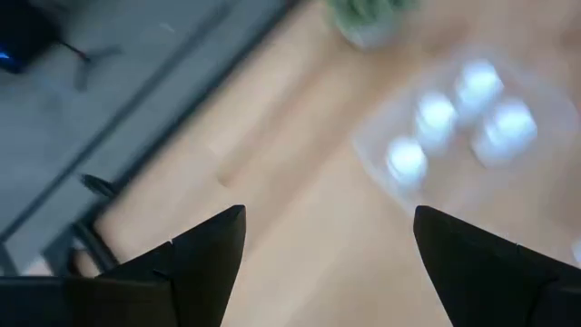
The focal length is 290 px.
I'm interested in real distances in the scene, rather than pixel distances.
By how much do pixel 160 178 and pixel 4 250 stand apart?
1.804 meters

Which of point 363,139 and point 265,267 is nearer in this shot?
point 265,267

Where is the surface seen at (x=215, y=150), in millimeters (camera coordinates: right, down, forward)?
(-126, -26, 479)

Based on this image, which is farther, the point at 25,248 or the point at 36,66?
the point at 36,66

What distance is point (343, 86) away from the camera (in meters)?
0.467

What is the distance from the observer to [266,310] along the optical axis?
1.211 feet

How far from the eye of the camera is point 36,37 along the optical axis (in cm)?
214.8

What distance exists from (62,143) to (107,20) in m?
1.048

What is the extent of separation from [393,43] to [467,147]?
0.209 metres

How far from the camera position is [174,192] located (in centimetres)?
46.8

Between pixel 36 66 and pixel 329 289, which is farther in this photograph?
pixel 36 66

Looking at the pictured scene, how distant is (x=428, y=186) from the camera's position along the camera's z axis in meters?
0.378

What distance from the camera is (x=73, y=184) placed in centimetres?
165.9

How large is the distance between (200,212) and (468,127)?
400 mm

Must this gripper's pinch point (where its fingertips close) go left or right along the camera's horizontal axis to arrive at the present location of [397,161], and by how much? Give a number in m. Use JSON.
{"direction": "right", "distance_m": 0.106}

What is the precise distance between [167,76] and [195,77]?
207 millimetres

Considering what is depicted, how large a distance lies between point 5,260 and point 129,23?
5.536 ft

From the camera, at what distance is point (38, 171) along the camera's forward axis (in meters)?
1.770

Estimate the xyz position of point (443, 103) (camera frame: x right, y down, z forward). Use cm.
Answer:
(17.7, -7.4, 34.4)

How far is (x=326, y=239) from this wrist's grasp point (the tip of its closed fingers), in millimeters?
287

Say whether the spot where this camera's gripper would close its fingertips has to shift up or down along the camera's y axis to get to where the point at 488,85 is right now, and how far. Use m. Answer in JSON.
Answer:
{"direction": "up", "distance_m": 0.111}

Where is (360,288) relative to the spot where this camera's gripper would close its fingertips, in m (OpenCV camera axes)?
(0.071, 0.128, 0.243)

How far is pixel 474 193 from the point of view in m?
0.362

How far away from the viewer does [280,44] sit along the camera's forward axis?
533 mm

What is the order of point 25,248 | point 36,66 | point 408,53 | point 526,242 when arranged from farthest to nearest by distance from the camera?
1. point 36,66
2. point 25,248
3. point 408,53
4. point 526,242

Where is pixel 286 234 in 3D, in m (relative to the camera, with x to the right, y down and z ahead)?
(-0.009, 0.093, 0.399)

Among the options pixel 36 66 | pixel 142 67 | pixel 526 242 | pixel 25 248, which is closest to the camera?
pixel 526 242
